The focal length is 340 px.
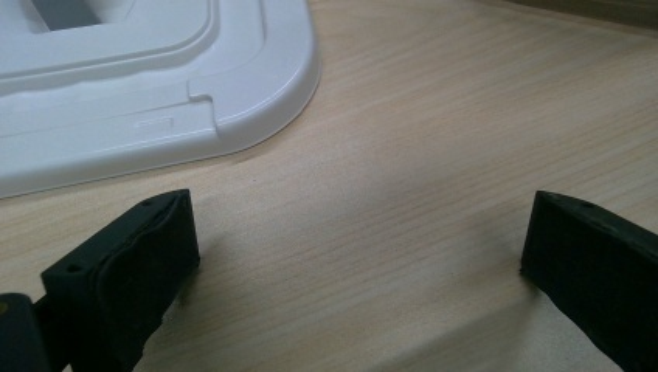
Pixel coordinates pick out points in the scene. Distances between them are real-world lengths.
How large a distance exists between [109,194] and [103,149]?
0.015 m

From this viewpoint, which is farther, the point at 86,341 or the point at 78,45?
the point at 78,45

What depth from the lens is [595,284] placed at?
0.214 feet

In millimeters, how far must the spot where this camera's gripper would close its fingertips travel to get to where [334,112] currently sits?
35

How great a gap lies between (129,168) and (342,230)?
0.072 m

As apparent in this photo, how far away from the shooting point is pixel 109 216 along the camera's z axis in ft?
0.345

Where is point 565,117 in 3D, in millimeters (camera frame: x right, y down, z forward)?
(86, -25, 121)

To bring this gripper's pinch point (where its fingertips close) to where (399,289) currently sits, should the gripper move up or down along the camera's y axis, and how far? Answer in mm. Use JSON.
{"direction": "down", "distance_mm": 23}

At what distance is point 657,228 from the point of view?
0.102m

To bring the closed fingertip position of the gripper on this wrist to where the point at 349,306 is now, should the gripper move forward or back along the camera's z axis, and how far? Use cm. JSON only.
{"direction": "back", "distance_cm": 1.9}

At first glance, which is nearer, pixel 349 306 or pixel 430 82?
pixel 349 306

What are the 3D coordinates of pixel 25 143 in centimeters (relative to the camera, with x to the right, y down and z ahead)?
(-9.6, -1.3, 10.6)

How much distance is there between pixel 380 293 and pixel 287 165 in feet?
0.165

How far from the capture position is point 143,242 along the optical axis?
6.5cm

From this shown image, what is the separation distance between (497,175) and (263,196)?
77 mm

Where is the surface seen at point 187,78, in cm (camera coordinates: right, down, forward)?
(-5.0, -3.8, 11.9)

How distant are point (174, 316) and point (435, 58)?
0.128 m

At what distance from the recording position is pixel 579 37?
138 millimetres

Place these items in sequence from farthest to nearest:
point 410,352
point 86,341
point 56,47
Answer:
1. point 56,47
2. point 410,352
3. point 86,341

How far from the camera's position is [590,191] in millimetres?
108

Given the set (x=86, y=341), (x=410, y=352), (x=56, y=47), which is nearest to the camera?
(x=86, y=341)

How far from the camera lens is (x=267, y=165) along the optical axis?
113 millimetres

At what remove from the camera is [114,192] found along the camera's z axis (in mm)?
108

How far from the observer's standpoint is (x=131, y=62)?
0.119m

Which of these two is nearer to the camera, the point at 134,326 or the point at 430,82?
the point at 134,326

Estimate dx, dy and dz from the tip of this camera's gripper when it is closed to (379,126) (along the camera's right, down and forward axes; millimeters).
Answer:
(8, -28, 7)

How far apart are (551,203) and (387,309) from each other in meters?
0.049
